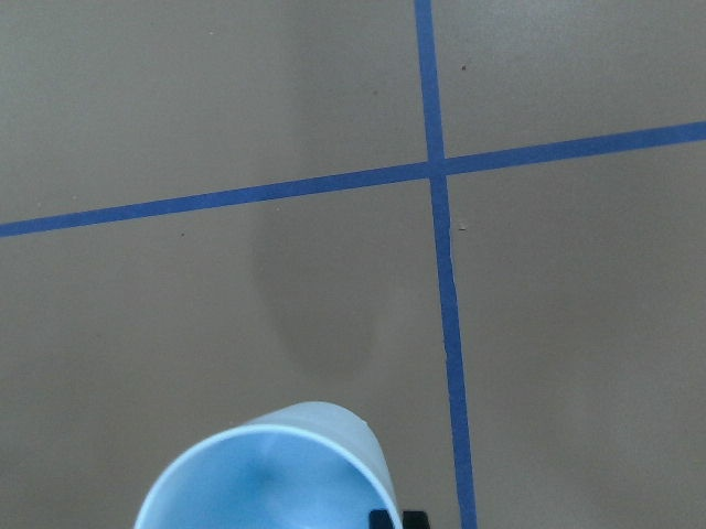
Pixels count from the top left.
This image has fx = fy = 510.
Depth check: is the spot at pixel (162, 248) in front of the spot at pixel (472, 453) from the camera's point of view? True or false?
false

Which sits in front relative to the camera, the spot at pixel (380, 214) or the spot at pixel (87, 326)?
the spot at pixel (380, 214)

Which is the more distant of the spot at pixel (516, 288) and the spot at pixel (159, 204)?
the spot at pixel (159, 204)

What is the Euclidean distance between the spot at pixel (159, 204) and the spot at pixel (162, 248)?
3.1 centimetres

the depth at the spot at pixel (60, 280)?
37.5 centimetres

Measure how far the spot at pixel (87, 326) and the spot at pixel (516, 288) are from each other.
29.9 centimetres

